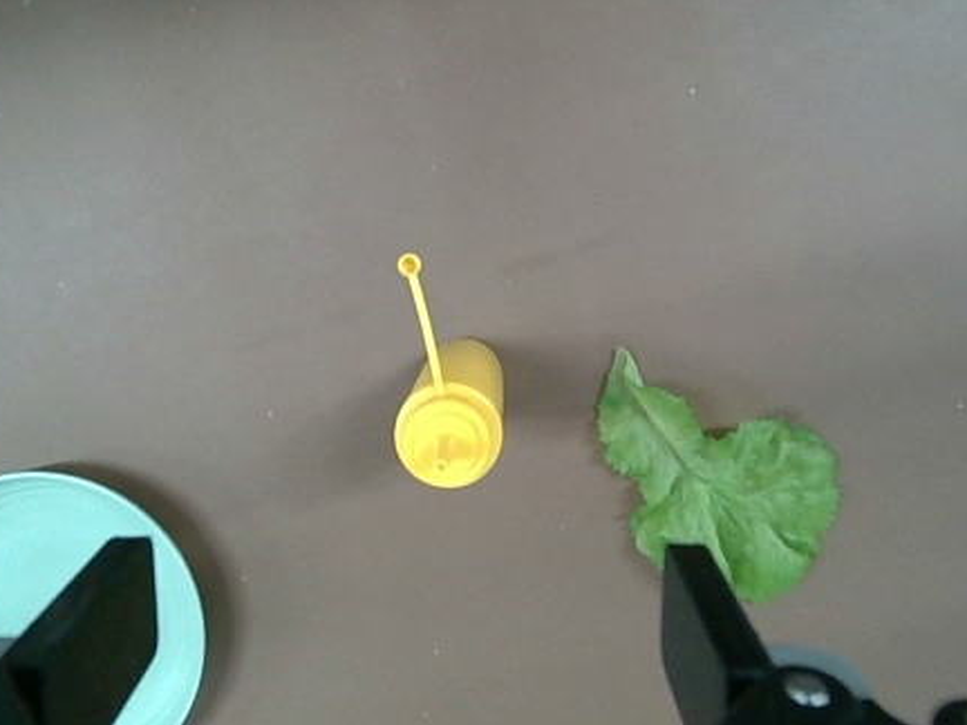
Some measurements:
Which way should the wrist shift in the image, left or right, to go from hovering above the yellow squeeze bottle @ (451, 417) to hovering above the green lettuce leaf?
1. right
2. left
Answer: 1. right
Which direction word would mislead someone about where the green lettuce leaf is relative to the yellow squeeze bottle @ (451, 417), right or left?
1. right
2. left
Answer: 2. left
